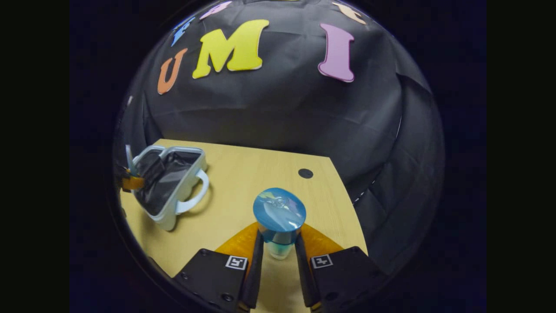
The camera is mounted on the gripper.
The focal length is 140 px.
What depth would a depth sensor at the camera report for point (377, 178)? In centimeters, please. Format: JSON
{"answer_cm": 76.0}
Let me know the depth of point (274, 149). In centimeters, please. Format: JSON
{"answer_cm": 68.0}
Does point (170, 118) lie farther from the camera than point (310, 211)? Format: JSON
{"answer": true}
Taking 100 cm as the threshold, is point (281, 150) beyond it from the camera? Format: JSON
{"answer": false}
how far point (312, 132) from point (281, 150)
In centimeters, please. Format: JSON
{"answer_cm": 17.4}
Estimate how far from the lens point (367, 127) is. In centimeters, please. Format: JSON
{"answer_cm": 57.5}
